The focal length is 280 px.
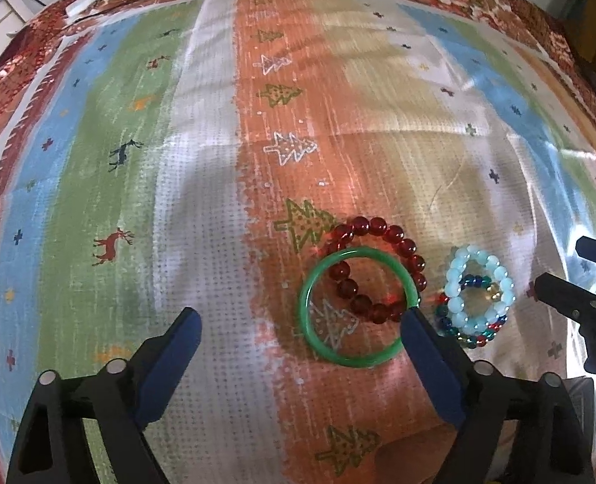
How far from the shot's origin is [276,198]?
0.629 ft

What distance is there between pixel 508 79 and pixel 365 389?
20.32 inches

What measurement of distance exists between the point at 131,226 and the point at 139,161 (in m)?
0.060

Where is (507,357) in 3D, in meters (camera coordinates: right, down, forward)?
(0.161, 0.090, 0.154)

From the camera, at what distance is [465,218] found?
196 millimetres

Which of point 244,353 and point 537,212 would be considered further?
point 537,212

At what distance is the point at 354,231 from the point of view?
0.606 ft

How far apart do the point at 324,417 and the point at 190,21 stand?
49.6 centimetres

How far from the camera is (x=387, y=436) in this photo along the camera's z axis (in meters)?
0.136

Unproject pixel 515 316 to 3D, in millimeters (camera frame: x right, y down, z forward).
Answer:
(177, 61, 168)

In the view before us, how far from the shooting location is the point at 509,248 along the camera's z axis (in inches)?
7.38

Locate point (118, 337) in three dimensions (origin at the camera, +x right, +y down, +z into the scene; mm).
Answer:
(-116, 62, 144)

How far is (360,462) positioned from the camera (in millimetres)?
128

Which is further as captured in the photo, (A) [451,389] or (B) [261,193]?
(B) [261,193]

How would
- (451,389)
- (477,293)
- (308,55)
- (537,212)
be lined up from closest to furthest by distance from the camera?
1. (451,389)
2. (477,293)
3. (537,212)
4. (308,55)

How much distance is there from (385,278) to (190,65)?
297 millimetres

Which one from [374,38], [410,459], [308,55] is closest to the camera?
[410,459]

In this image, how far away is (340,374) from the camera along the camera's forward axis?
15.0cm

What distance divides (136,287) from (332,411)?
0.145 meters

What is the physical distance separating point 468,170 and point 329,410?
8.89 inches

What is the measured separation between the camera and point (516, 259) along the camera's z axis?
7.27 inches

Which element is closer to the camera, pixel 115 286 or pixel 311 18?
pixel 115 286

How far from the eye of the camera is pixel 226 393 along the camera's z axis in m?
0.139
